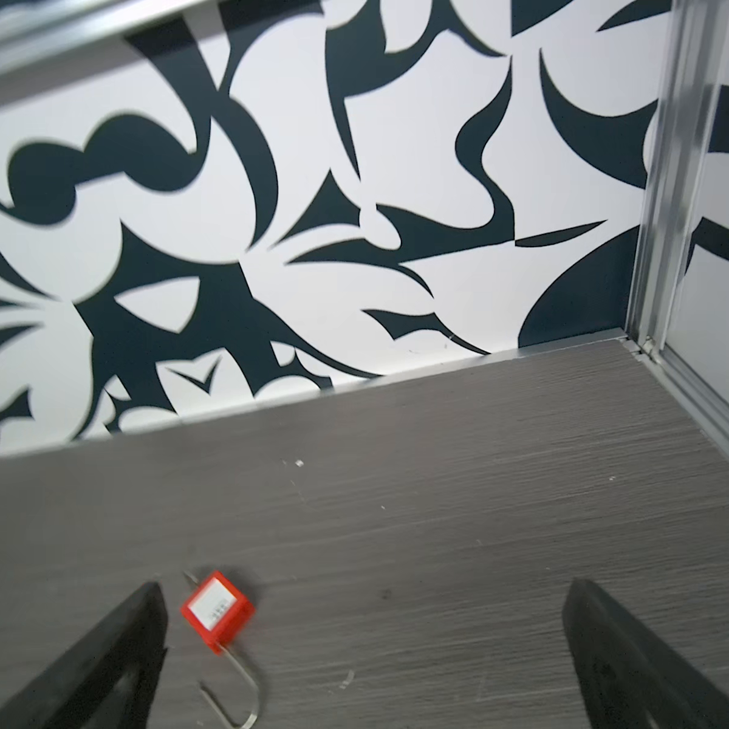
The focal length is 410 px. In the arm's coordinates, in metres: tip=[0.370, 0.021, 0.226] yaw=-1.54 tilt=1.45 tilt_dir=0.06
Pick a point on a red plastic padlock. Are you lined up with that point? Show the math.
Red plastic padlock: pixel (215, 609)
Spot straight below the gripper: below the picture
Offset right in the picture: about -0.165 m
Offset up in the picture: about 0.123 m
Picture right, in the arm's axes = (cos(yaw), sin(yaw)) = (cos(-1.54), sin(-1.54)) = (0.031, -1.000)
Picture up, in the arm's axes = (-sin(yaw), cos(yaw)) = (1.000, 0.031)
Move = offset right * picture right + offset up * picture up = -0.165 * (0.031, -1.000) + 0.123 * (1.000, 0.031) = (0.118, 0.169) m
Goal = tip + move = (0.370, 0.021) + (0.118, 0.169) = (0.488, 0.190) m
Distance to move = sqrt(0.118^2 + 0.169^2) = 0.206 m
Lined up (within 0.02 m)? 0.206 >= 0.02, so no
